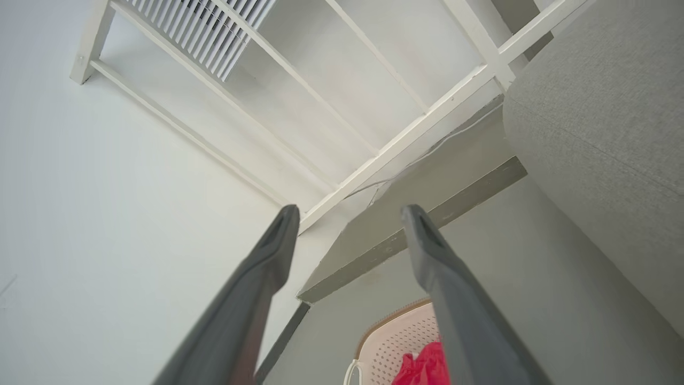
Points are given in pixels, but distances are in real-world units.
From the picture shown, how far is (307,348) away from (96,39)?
111.9 cm

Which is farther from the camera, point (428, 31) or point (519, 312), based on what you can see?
point (428, 31)

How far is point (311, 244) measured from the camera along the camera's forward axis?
1.057 meters

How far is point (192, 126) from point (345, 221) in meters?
0.661

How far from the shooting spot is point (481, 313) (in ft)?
0.207

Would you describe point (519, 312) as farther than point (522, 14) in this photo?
No

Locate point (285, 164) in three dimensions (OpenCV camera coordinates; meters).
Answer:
(-0.214, -0.100, 0.989)

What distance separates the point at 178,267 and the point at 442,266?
3.189ft

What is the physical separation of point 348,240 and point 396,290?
0.306m

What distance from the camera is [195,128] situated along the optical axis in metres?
0.849

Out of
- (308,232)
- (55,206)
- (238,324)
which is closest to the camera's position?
(238,324)

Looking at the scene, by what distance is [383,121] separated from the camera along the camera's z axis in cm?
89.1

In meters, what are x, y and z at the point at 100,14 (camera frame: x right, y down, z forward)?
(-0.625, -0.458, 0.640)

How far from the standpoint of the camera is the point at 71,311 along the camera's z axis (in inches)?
27.91

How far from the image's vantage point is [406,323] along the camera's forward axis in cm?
52.5

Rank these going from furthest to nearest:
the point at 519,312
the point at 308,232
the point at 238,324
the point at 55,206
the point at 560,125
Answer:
the point at 308,232, the point at 55,206, the point at 519,312, the point at 560,125, the point at 238,324

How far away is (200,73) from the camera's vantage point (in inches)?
28.10

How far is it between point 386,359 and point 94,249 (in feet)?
2.795

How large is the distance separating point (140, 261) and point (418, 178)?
0.927 meters

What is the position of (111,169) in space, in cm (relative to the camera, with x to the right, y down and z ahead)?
(-67.8, -6.4, 75.4)

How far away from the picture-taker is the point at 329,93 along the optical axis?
861mm

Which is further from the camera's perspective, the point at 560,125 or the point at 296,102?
the point at 296,102

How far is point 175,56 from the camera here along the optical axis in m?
0.689
